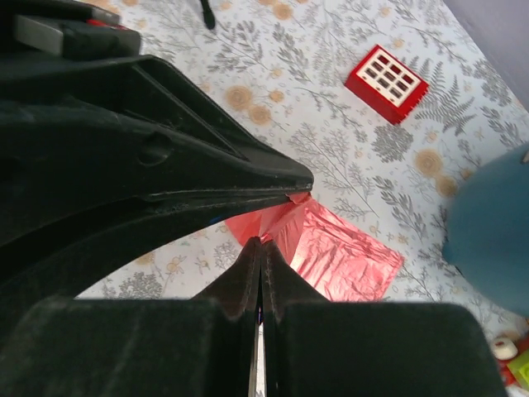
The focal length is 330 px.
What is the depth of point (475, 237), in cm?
36.3
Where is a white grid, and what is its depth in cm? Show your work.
Position in the image: (383, 72)
Opposite edges: (368, 60), (409, 94)
Size in pixels = √((409 − 368)² + (94 − 60)²) = 53 px
Physical size ≈ 7.4 cm
Depth = focal length × physical size / size in pixels = 330 × 7.4 / 53 = 46.1 cm
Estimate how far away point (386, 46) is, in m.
0.494
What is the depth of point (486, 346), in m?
0.031
